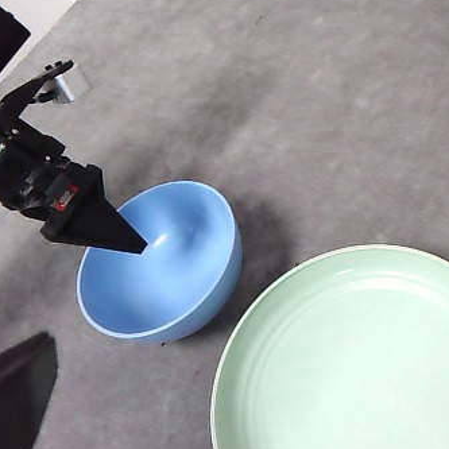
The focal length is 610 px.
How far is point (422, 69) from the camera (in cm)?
53.8
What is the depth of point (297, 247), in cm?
48.0
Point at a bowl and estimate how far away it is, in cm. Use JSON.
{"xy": [167, 267], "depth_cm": 50.1}
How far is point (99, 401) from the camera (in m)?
0.467
